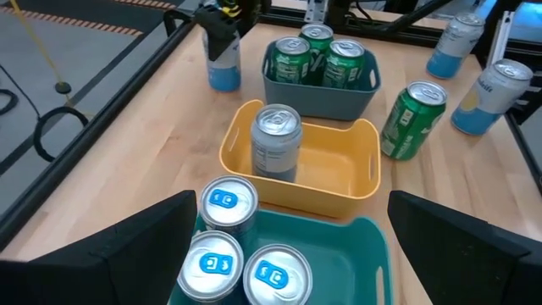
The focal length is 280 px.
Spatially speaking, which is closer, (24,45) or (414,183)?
(414,183)

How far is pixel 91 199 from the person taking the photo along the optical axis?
393mm

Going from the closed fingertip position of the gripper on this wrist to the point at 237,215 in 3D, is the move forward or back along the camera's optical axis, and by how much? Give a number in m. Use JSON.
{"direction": "forward", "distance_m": 0.126}

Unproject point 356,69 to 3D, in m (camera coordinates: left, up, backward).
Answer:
(-0.136, 0.138, -0.444)

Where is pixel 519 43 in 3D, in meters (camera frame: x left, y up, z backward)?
(-0.641, 0.290, -0.708)

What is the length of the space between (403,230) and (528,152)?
55.9 centimetres

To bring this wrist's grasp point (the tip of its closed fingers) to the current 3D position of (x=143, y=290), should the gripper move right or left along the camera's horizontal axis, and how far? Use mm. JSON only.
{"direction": "left", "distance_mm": 44}

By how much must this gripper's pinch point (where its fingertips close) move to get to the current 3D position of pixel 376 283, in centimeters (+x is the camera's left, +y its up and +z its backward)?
(-9.7, -11.4, -17.3)

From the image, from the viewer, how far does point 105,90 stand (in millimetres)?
1986

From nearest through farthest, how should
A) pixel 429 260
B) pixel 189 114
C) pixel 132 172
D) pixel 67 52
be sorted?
pixel 429 260, pixel 132 172, pixel 189 114, pixel 67 52

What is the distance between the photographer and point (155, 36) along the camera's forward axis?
8.250 feet

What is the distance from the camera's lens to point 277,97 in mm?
477

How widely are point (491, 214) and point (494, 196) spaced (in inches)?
1.53

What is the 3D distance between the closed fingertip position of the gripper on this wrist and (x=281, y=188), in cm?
22.8

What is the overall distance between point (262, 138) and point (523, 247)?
268 mm

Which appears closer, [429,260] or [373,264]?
[429,260]

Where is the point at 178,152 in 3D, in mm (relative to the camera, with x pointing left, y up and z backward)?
(158, 4, -454)

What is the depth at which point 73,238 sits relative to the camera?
356mm

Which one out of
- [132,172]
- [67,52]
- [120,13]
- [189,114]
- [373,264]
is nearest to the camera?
[373,264]

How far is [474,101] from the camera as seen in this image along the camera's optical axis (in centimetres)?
46.7

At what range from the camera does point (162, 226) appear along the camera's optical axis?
7.8 cm

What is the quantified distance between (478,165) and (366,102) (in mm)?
216

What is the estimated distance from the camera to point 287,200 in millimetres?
361

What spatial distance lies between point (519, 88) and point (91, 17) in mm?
3447

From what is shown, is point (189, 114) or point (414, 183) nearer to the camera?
point (414, 183)

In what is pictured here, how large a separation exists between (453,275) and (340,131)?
36.7cm

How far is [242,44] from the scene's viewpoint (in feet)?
2.245
